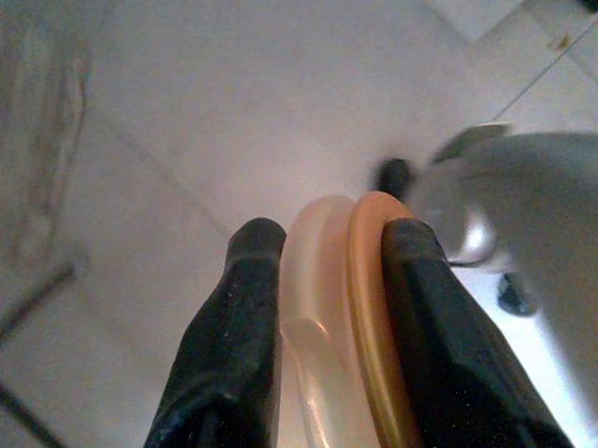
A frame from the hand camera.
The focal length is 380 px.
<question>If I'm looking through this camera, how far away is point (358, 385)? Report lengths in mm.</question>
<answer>65mm.</answer>
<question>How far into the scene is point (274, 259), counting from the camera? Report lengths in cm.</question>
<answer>7.4cm.</answer>
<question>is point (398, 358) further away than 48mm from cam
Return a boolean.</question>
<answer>True</answer>
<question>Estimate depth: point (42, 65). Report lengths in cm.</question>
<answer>63.6cm.</answer>
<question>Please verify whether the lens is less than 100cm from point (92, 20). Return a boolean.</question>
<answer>True</answer>
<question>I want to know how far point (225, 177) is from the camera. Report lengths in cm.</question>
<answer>64.3cm.</answer>
